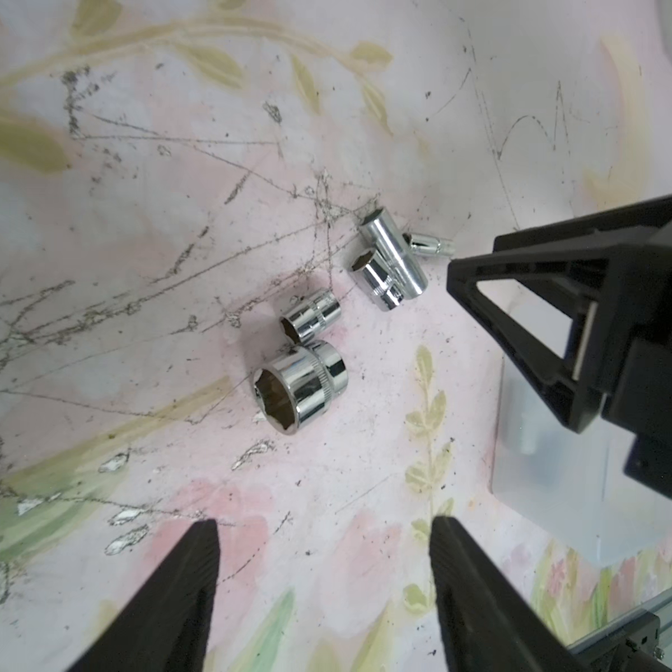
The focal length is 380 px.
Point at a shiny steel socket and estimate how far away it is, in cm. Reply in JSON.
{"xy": [299, 381], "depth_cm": 15.2}
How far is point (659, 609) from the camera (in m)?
0.455
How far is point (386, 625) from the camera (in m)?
0.224
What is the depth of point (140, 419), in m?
0.150
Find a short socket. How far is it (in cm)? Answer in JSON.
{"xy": [318, 311], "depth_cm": 17.2}
